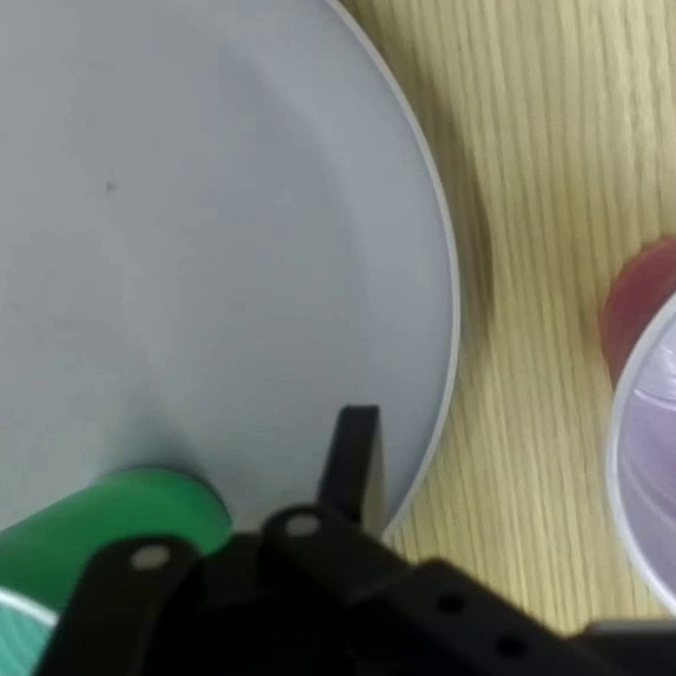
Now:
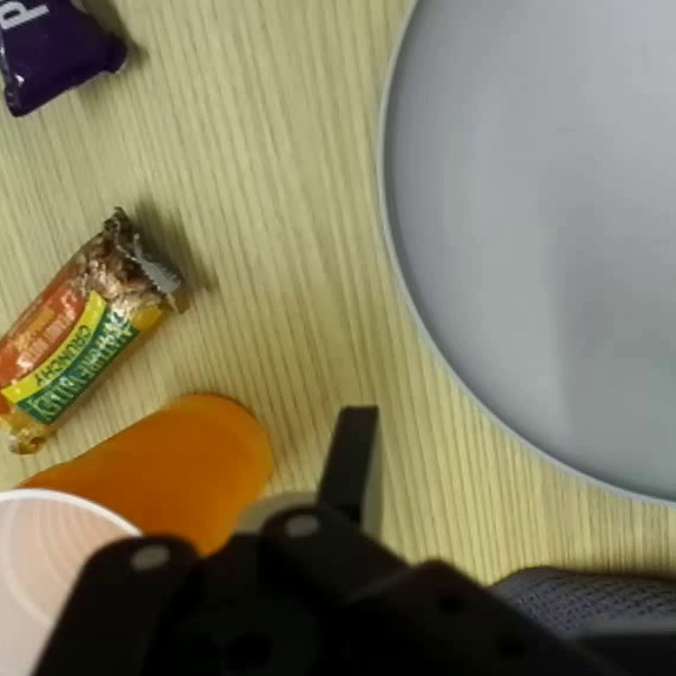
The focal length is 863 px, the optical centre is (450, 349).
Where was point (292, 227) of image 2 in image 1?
out of view
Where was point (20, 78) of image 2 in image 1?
out of view
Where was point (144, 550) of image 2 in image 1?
on the gripper
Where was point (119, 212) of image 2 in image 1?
out of view
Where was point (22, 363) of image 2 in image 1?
out of view
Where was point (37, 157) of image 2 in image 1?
out of view
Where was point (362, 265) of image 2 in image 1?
out of view
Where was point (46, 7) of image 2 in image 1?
out of view
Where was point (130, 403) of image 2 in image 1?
out of view
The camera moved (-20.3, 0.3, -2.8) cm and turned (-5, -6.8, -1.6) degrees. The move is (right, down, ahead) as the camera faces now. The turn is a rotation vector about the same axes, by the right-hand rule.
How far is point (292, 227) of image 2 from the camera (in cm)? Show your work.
In image 1: out of view, so can't triangulate
Depth by eye: about 34.6 cm
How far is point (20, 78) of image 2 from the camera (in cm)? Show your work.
In image 1: out of view, so can't triangulate
Depth by eye: about 31.1 cm
